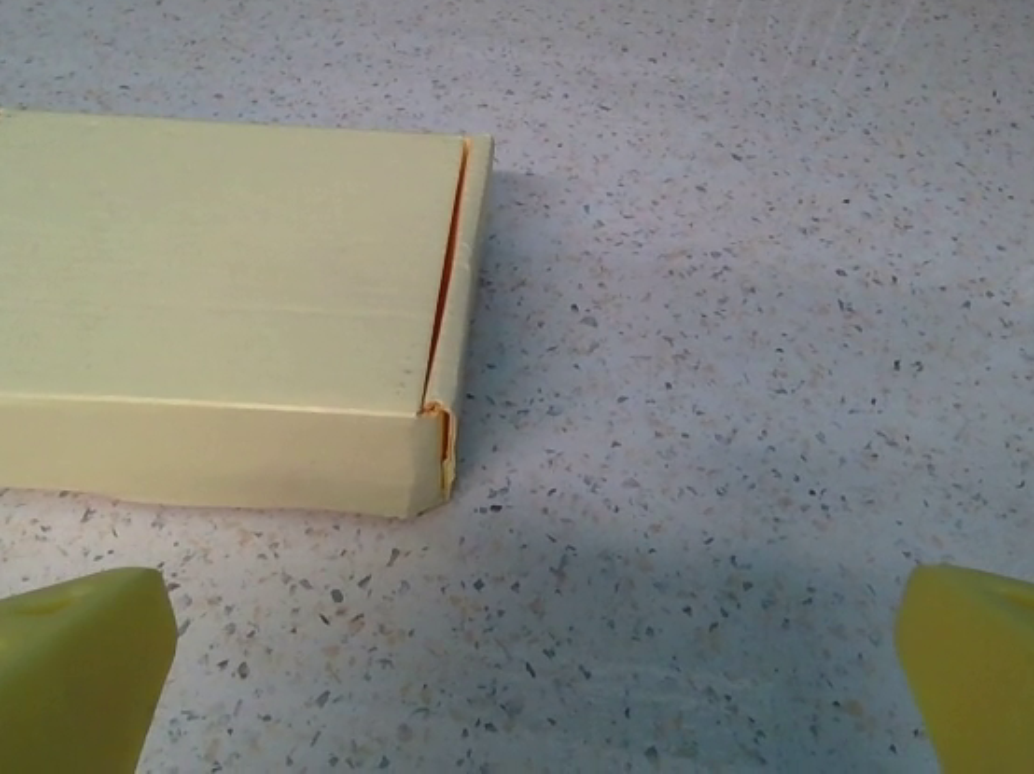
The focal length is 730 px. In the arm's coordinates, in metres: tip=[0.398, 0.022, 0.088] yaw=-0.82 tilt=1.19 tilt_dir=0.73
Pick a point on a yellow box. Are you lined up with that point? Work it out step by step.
Yellow box: at (183, 308)
Where the gripper would land if lowered vertically: (509, 748)
Gap right in the picture ≈ -0.078 m
Gap up in the picture ≈ 0.080 m
Picture right, in the arm's axes = (cos(yaw), sin(yaw)) = (cos(-0.82), sin(-0.82)) = (0.682, -0.731)
Picture up, in the arm's axes = (-sin(yaw), cos(yaw)) = (0.731, 0.682)
Move = gap right × picture right + gap up × picture up = -0.078 × (0.682, -0.731) + 0.080 × (0.731, 0.682) = (0.005, 0.112) m
Target = tip + move = (0.398, 0.022) + (0.005, 0.112) = (0.403, 0.134) m
Length of the move = √(0.005² + 0.112²) = 0.112 m
Lined up (within 0.02 m)? 0.112 ≥ 0.02, so no
